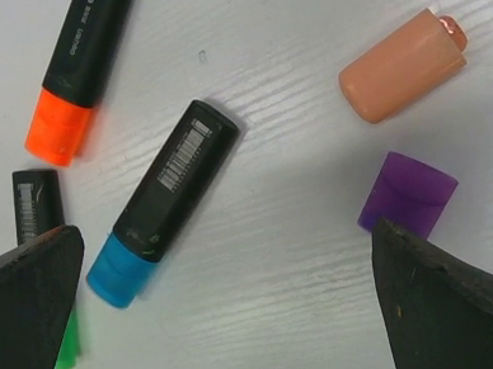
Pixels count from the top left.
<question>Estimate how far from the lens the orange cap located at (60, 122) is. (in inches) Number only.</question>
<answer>9.1</answer>
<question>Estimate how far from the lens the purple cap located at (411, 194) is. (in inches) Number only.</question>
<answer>7.2</answer>
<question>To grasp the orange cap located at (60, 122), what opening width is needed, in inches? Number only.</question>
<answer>1.0</answer>
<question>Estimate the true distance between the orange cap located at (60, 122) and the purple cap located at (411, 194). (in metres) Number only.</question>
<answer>0.157</answer>
